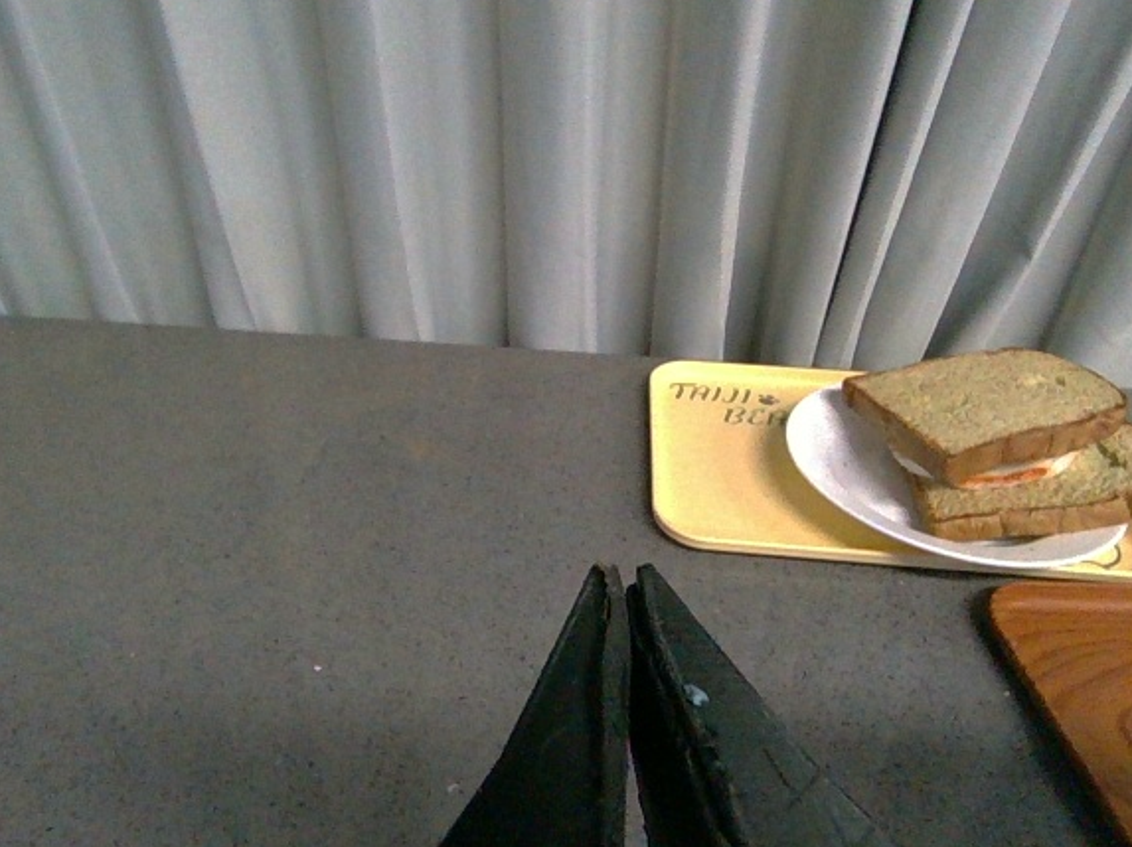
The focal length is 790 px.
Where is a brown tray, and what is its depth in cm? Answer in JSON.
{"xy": [1095, 650], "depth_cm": 41.6}
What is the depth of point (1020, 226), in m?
0.602
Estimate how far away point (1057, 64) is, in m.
0.533
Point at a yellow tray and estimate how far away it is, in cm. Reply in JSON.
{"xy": [731, 492], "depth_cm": 52.4}
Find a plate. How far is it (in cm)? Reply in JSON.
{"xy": [846, 461], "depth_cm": 53.8}
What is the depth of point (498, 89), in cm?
59.5
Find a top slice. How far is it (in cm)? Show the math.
Pixel: (969, 413)
Edge pixels: (886, 434), (1112, 385)
Size in pixels = sqrt((1112 - 886)^2 + (434 - 385)^2) = 231 px
True size ≈ 13.7 cm
Distance = focal length * true size / size in pixels = 790 * 13.7 / 231 = 46.9 cm
